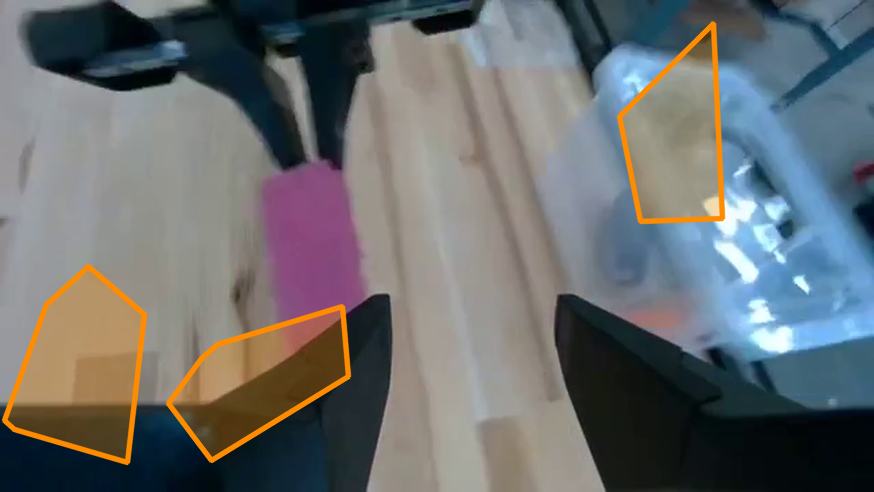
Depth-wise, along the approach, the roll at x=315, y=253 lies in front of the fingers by 77 mm.
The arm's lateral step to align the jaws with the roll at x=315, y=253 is 62 mm to the left.
